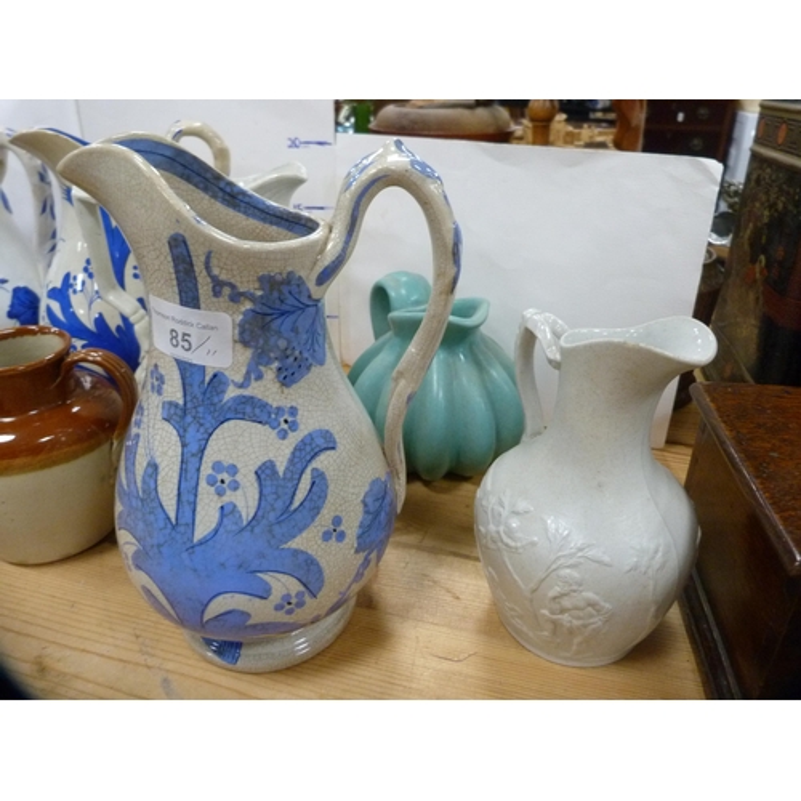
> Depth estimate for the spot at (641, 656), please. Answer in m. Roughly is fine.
0.57 m
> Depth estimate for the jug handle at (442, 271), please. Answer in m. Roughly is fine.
0.49 m
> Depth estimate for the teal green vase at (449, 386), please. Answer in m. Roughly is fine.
0.66 m
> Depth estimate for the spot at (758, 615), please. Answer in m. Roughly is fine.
0.51 m
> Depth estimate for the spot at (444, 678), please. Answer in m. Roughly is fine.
0.55 m
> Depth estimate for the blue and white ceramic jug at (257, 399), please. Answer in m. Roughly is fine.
0.48 m
